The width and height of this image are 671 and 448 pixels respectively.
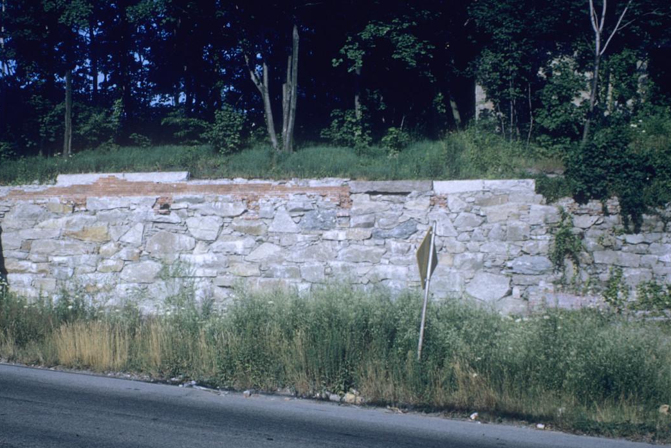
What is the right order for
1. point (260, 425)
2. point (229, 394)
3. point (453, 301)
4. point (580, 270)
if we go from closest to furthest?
point (260, 425) < point (229, 394) < point (453, 301) < point (580, 270)

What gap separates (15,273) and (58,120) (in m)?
8.93

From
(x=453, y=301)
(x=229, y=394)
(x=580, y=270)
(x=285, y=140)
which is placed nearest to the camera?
(x=229, y=394)

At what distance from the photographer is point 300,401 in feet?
29.2

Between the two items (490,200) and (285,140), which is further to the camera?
(285,140)

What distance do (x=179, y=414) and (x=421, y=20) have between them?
1791 cm

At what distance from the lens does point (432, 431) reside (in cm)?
764

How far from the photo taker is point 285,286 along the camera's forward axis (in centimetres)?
1462

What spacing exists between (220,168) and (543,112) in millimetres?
9563

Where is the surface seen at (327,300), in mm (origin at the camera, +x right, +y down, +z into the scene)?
(-159, 1321, 11227)

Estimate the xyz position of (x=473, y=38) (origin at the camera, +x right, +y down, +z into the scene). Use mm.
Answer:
(4630, -6300, 23183)

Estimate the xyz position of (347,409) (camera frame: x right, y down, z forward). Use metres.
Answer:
(0.15, 2.46, 8.58)

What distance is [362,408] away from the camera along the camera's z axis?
28.6 feet

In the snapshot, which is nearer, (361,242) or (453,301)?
(453,301)

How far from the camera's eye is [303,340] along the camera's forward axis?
32.9 ft

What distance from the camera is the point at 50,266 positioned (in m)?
15.9

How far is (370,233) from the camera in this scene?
14806 millimetres

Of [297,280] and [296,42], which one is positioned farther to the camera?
[296,42]

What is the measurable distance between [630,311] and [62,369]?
37.1 feet

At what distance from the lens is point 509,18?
20792 mm

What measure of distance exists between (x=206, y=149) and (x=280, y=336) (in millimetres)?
9800

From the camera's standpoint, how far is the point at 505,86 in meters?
20.8

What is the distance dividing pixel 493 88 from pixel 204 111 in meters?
10.7
